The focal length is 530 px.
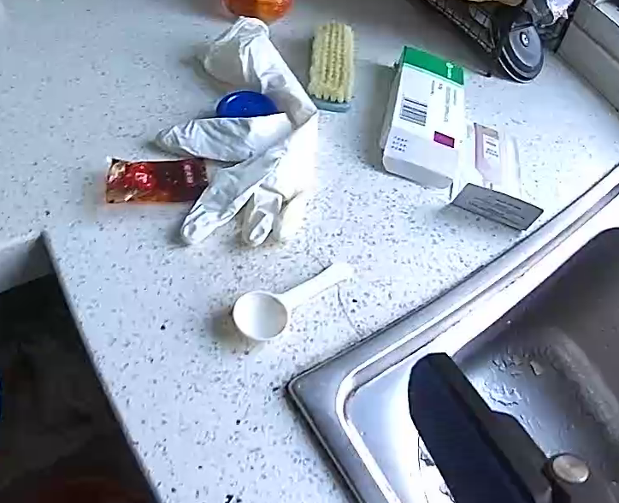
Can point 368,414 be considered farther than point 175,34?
No

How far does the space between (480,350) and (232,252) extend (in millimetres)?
160

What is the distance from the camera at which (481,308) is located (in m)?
0.307

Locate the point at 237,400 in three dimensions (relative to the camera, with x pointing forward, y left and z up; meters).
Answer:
(0.247, 0.034, -0.074)

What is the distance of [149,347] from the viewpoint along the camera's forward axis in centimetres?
25.2

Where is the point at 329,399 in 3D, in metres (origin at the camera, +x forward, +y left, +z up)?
(0.252, -0.012, -0.074)

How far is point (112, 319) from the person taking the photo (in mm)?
256

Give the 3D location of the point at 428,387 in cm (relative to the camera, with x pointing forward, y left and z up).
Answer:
(10.3, -2.6, -2.8)

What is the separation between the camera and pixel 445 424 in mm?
96

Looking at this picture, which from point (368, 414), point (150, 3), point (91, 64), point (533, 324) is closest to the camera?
point (368, 414)

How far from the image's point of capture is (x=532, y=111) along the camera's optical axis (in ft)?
1.411

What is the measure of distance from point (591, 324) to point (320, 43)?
11.47 inches

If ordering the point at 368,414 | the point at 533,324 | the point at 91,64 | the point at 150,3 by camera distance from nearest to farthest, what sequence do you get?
the point at 368,414
the point at 533,324
the point at 91,64
the point at 150,3

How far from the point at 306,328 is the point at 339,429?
0.059 meters

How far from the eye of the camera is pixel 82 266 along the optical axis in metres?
0.268

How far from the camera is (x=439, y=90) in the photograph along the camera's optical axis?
376 millimetres

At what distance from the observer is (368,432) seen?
25.1 centimetres

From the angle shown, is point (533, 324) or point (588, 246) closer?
point (533, 324)

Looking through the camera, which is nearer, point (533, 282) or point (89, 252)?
point (89, 252)

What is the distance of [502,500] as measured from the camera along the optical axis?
7.4 cm

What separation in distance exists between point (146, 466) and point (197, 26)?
1.144 ft

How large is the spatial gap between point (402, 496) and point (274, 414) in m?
0.078
